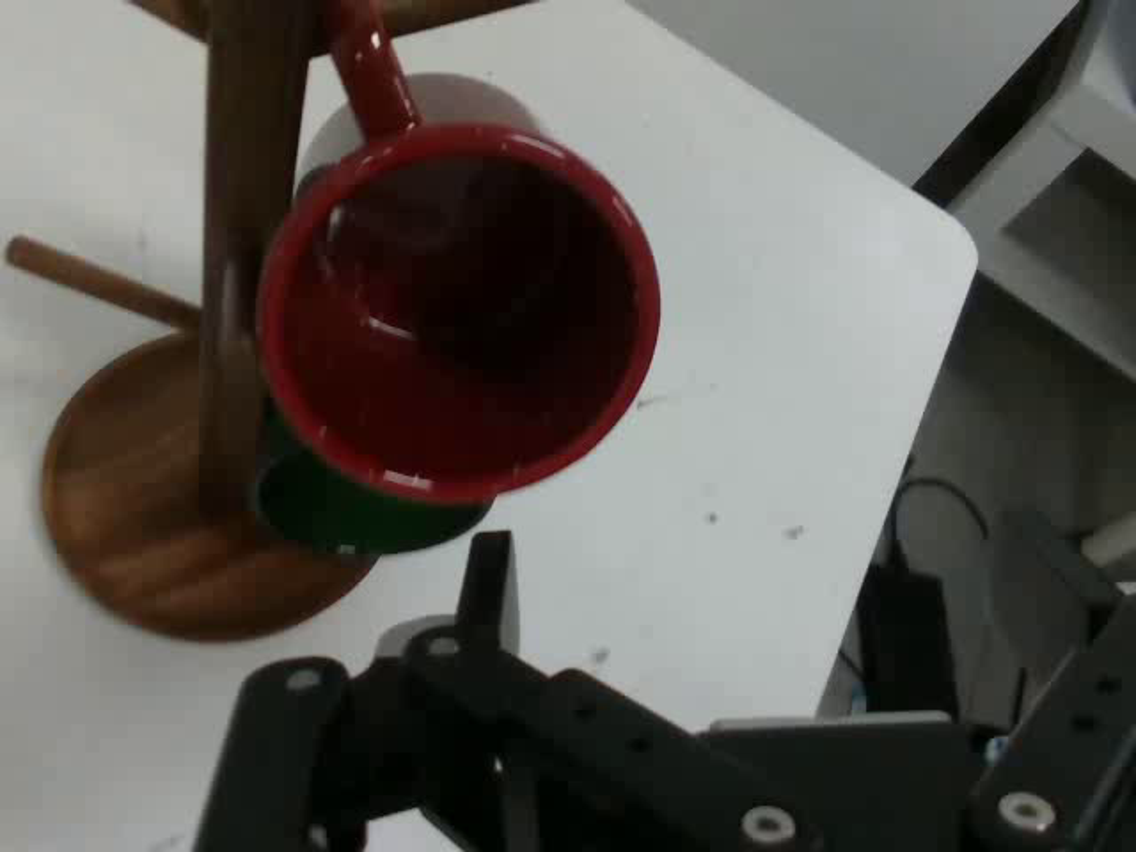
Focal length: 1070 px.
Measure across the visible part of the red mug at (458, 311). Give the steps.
Actual size ≈ 9.7 cm
Edges: (415, 500), (501, 124)
Size in the image = √((501 - 415)² + (500 - 124)²) = 386 px
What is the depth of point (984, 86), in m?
1.06
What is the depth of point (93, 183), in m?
0.51
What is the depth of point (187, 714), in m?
0.42
